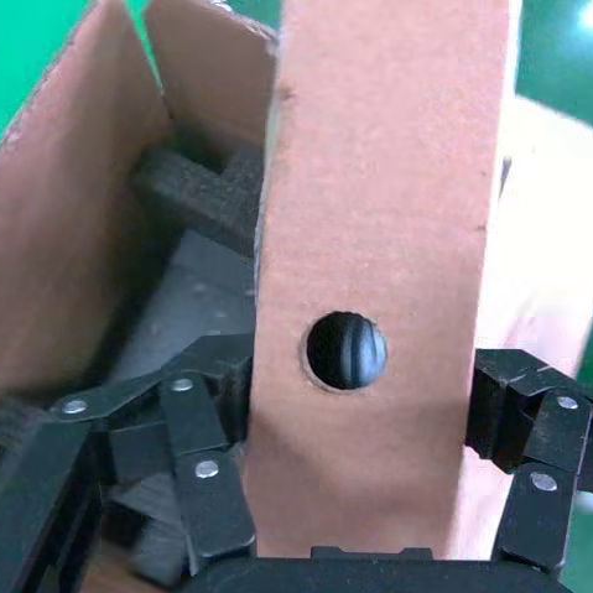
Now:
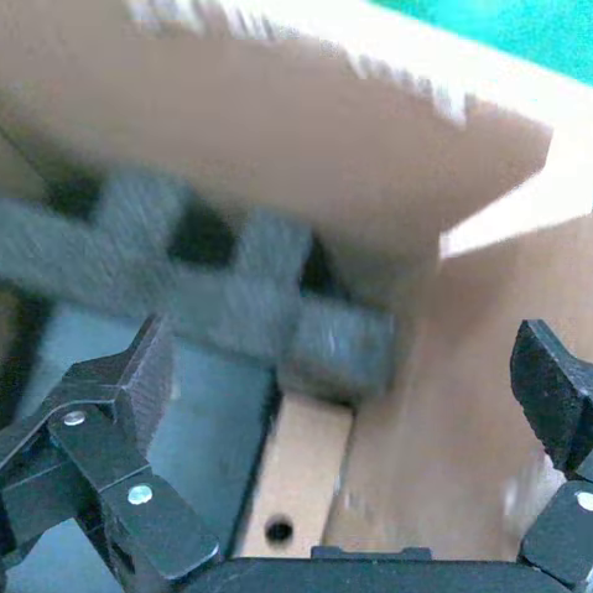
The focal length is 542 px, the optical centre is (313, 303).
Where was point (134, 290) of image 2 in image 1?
[239, 213]
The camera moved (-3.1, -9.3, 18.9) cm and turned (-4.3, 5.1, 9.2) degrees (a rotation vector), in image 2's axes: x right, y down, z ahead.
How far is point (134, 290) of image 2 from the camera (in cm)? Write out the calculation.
Same point in image 1: (239, 213)
Lens distortion: small
Without the rotation = (239, 213) rotated by (4.3, -5.1, -9.2) degrees = (171, 186)
Disparity in y = 186 - 290 = -104 px
Pixels from centre = 186 - 303 = -117 px
Depth = (focal length * move down - pixels from centre * move ahead) / disparity = (542 * (-9.3) - (-117) * 18.9) / (-104) = (-5040.6 - (-2211.3)) / (-104) = -2829.3 / (-104) = 27.2 cm
